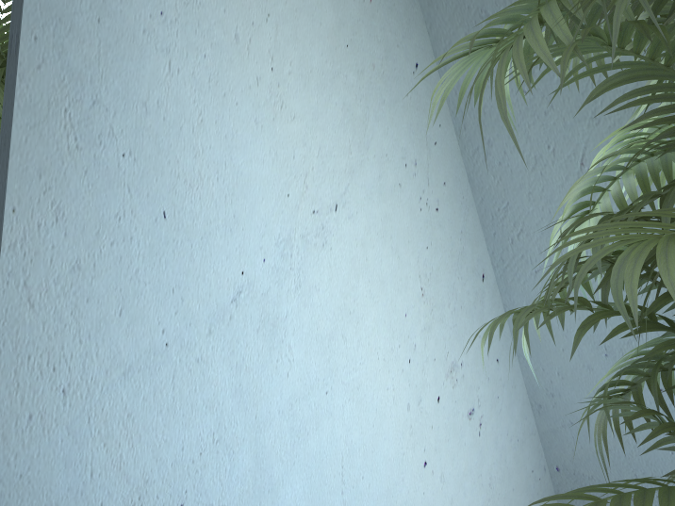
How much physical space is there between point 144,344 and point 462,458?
112 cm

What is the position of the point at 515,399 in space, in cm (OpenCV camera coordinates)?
(52, 43, 245)

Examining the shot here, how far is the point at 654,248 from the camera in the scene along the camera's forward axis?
2.90 feet

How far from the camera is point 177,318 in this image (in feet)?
4.83

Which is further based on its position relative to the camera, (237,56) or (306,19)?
(306,19)

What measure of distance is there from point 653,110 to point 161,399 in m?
0.94

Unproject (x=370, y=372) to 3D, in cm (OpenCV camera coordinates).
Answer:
(8, 27, 191)

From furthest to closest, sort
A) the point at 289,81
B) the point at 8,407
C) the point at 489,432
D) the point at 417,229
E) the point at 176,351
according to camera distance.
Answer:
the point at 489,432 > the point at 417,229 > the point at 289,81 > the point at 176,351 > the point at 8,407

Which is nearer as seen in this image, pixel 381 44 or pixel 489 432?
pixel 381 44

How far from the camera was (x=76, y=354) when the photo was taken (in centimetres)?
132

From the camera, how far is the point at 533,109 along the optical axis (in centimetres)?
199

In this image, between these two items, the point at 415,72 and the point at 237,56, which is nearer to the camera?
the point at 237,56

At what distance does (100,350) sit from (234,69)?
57 cm

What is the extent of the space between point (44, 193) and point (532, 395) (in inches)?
66.4

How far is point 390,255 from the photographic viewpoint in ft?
6.41

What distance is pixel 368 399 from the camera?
190 centimetres

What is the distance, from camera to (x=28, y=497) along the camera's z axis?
126 cm

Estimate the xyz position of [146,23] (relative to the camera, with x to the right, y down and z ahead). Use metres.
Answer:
(-0.32, -0.38, 1.41)

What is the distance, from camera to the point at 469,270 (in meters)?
2.23

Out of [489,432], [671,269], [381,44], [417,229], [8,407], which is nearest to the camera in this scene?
[671,269]

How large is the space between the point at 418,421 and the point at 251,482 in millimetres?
576

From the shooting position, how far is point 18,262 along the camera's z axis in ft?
4.07

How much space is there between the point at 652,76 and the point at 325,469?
1.19m
